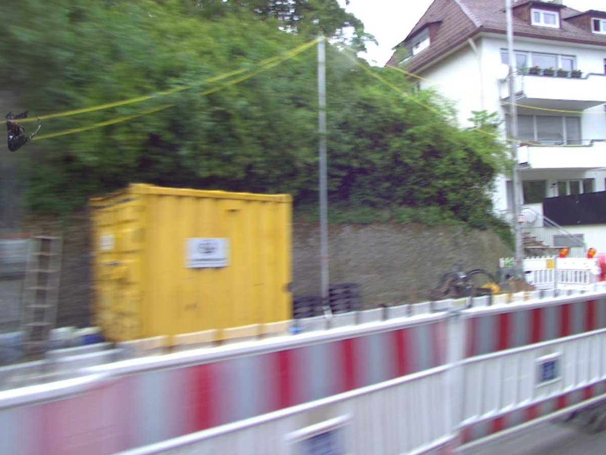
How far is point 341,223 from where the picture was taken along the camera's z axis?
12065mm

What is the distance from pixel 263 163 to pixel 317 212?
6.26ft

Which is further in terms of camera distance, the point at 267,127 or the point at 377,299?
the point at 377,299

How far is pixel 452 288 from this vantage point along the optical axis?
12063 mm

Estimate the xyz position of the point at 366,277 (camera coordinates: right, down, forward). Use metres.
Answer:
(1.54, 1.17, 12.07)

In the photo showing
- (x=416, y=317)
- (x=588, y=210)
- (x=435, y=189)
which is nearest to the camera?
(x=416, y=317)

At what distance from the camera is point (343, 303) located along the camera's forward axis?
1090cm

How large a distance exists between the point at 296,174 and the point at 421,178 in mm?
4795

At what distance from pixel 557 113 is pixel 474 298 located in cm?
1534

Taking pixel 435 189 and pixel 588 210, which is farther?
pixel 588 210

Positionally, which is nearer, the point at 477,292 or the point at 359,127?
the point at 477,292

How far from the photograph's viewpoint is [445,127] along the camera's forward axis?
44.9 ft

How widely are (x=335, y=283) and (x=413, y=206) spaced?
403 cm

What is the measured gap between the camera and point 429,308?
12.6m

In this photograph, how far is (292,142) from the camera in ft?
35.9

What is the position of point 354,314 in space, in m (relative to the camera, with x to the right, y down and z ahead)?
(1.15, 1.83, 10.98)

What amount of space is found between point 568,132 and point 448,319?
17.0m

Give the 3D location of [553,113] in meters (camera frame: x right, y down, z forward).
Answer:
(11.33, -4.94, 22.38)

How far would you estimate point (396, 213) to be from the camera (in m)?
13.1

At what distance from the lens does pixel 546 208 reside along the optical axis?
21143 millimetres

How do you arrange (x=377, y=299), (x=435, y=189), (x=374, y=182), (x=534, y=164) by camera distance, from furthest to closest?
(x=534, y=164)
(x=435, y=189)
(x=374, y=182)
(x=377, y=299)

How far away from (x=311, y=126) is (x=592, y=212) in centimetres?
1287

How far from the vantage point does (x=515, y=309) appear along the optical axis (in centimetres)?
1208
